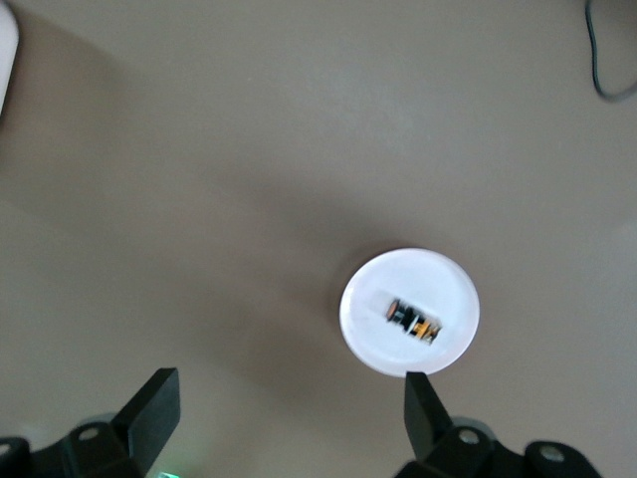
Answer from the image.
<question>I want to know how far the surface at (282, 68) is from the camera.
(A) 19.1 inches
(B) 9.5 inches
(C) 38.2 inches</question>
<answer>A</answer>
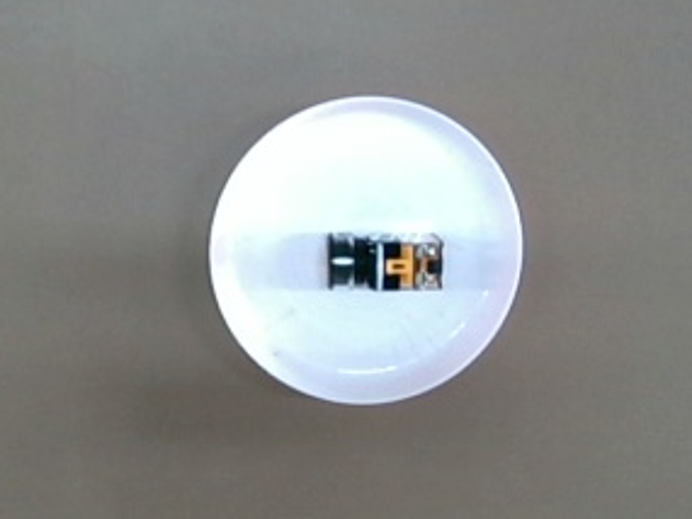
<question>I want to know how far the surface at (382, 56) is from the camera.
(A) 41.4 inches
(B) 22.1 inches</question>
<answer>B</answer>
